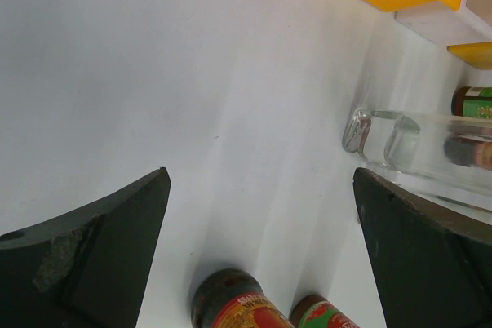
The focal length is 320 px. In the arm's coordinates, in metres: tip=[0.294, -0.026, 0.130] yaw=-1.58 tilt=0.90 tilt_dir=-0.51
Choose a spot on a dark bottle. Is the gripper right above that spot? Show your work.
Dark bottle: pixel (229, 301)
Spot straight below the gripper: (181, 145)
Error right in the image ≈ 0.022 m
Error up in the image ≈ -0.122 m
Image right, in the arm's axes = (cos(yaw), sin(yaw)) = (cos(-1.58), sin(-1.58)) = (-0.009, -1.000)
Image up, in the arm's axes = (-sin(yaw), cos(yaw)) = (1.000, -0.009)
Move = error right × image right + error up × image up = 0.022 × (-0.009, -1.000) + (-0.122) × (1.000, -0.009) = (-0.122, -0.021) m
Goal = tip + move = (0.294, -0.026) + (-0.122, -0.021) = (0.172, -0.047) m
Distance to move = √((-0.122)² + (-0.021)²) = 0.124 m
Lined up (within 0.02 m)? 0.124 ≥ 0.02, so no
